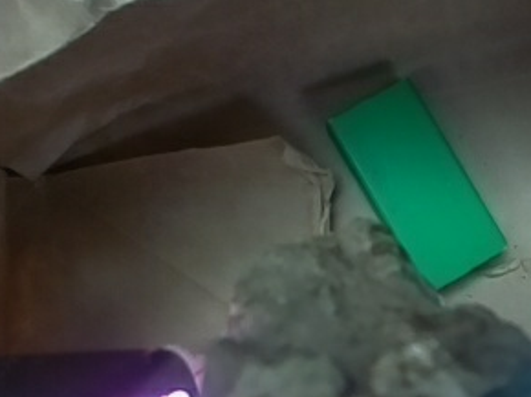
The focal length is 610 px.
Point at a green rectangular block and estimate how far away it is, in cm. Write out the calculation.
Position in the image: (416, 183)
Edge pixels: (370, 204), (455, 154)
Size in the image = √((455 - 370)² + (204 - 154)²) = 99 px
Physical size ≈ 3.1 cm
Distance = focal length · physical size / size in the image = 610 · 3.1 / 99 = 19.1 cm
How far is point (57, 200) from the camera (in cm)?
20.4
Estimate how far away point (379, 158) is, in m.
0.189
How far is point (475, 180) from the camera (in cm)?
20.1
